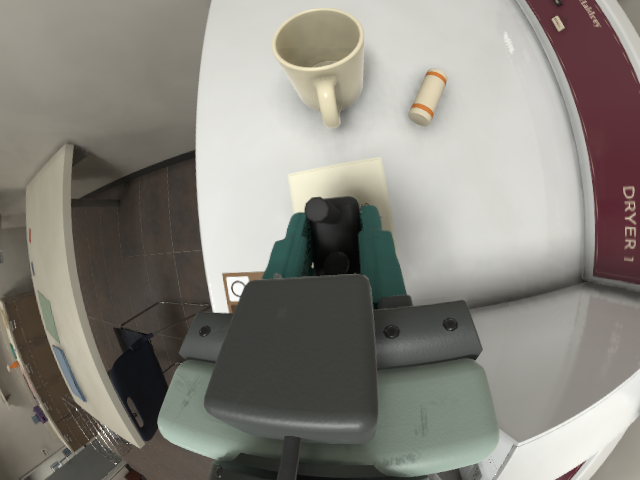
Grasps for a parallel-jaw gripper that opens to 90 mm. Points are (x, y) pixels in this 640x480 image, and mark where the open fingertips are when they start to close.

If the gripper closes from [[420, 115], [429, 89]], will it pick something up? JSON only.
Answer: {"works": false, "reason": "too_narrow"}

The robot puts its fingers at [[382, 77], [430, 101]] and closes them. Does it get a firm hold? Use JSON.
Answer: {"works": false, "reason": "finger_hits_object"}

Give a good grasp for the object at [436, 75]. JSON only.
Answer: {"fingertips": [[408, 89], [445, 108]]}

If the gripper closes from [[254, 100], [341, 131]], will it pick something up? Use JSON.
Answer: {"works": false, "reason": "slips"}

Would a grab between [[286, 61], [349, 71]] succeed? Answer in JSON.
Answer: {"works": false, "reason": "too_narrow"}

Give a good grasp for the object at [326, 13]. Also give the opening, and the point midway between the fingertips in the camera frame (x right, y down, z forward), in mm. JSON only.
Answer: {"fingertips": [[277, 71], [371, 56]], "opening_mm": 90, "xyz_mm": [3, -165, 186]}

